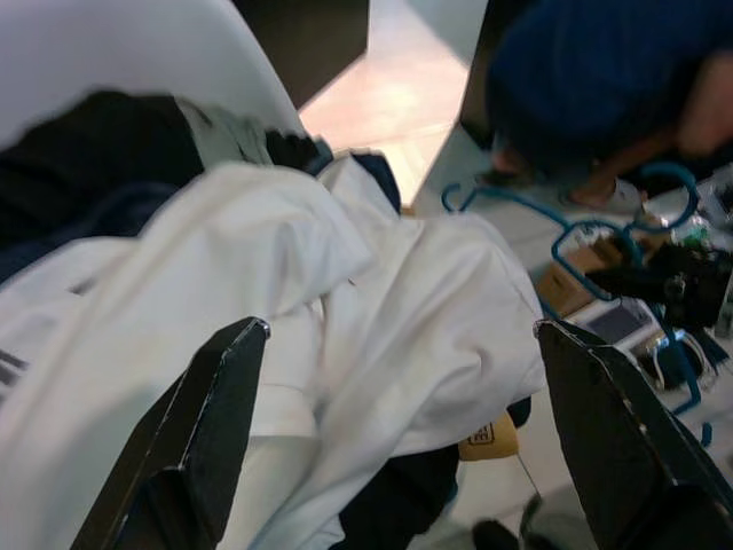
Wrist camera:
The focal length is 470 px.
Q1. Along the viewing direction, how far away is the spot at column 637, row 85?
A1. It's about 88.3 cm away.

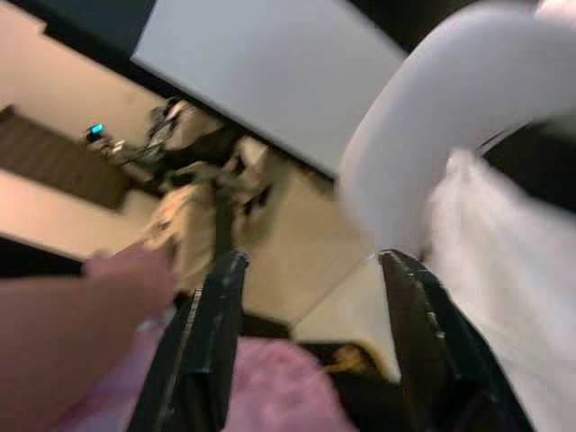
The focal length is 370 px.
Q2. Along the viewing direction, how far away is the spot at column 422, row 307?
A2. It's about 8.2 cm away.

